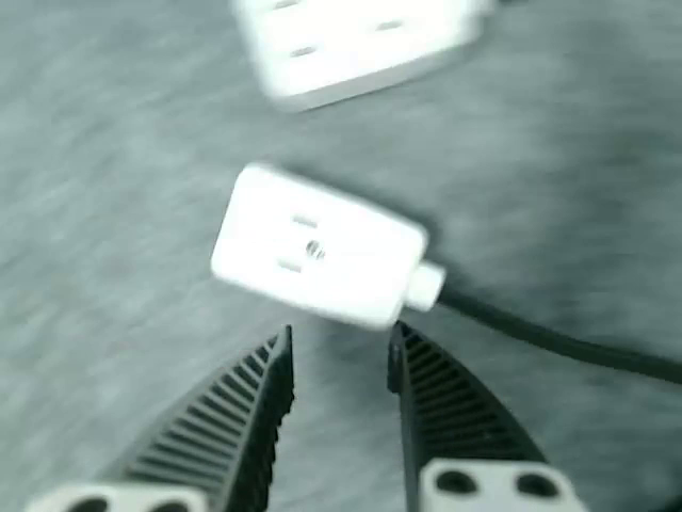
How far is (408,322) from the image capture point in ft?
0.438

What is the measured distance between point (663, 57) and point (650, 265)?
0.181ft

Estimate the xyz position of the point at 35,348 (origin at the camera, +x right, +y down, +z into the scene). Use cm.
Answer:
(-8.9, 2.7, 14.1)

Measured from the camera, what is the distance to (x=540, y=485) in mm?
73

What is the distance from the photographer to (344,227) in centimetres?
11.4

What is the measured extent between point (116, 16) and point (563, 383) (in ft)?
0.524

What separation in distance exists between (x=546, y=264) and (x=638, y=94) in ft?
0.166

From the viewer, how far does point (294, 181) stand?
115 millimetres

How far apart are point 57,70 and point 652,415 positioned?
19.2 centimetres

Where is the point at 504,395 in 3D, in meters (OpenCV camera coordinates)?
(0.046, 0.038, 0.133)

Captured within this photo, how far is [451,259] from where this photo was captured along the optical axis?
13.2 centimetres

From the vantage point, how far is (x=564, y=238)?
13.1 centimetres

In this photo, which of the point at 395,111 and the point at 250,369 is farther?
the point at 395,111

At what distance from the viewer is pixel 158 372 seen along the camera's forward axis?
13.9 cm

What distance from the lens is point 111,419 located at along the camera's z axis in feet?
0.462

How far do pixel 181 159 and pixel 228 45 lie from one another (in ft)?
0.111

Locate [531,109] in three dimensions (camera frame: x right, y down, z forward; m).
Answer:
(0.052, -0.039, 0.129)

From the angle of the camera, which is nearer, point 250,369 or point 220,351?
point 250,369

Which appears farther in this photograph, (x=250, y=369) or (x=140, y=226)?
(x=140, y=226)

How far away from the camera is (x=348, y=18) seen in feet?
0.373
